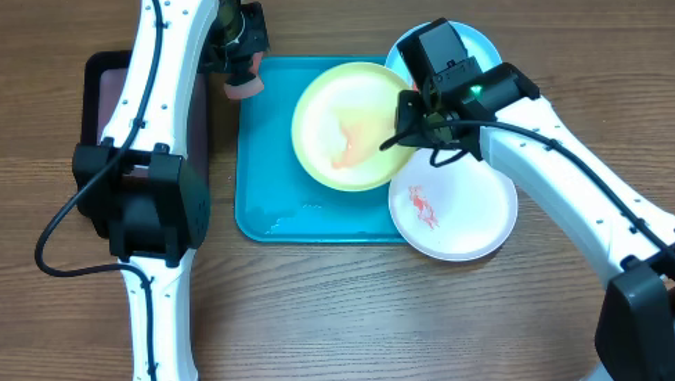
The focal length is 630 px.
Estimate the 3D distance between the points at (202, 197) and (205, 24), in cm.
16.4
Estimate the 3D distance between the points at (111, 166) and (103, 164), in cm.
5.4
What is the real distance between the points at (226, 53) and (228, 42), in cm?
2.3
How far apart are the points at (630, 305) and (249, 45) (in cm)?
51.4
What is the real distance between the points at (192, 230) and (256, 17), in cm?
31.2
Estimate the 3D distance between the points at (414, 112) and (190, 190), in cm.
30.8
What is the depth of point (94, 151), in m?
0.53
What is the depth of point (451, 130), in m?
0.58
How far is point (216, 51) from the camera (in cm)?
75.1
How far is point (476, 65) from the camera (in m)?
0.64
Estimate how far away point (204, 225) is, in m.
0.61
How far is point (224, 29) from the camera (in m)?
0.71
